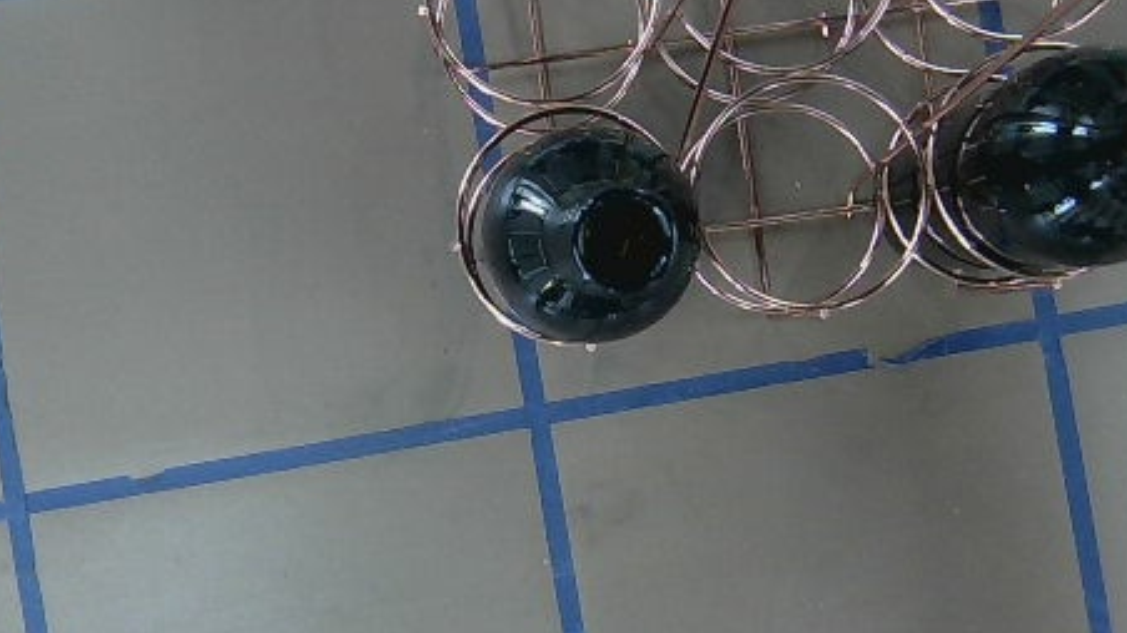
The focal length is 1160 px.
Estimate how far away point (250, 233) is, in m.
0.535
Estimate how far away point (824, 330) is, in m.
0.532
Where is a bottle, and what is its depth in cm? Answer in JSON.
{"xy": [587, 213], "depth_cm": 27.7}
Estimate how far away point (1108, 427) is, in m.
0.530
